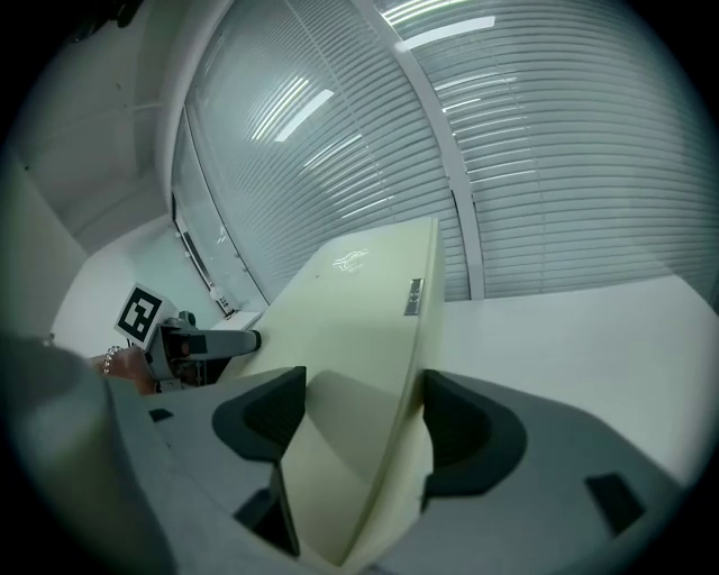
far object the spot at (503, 225) vs the spot at (299, 160):
The spot at (299, 160).
estimated depth of the spot at (227, 249):
92.4 cm.
the spot at (437, 190) distance to camera:
32.6 cm.
distance from camera to the spot at (240, 248):
83.9 cm.
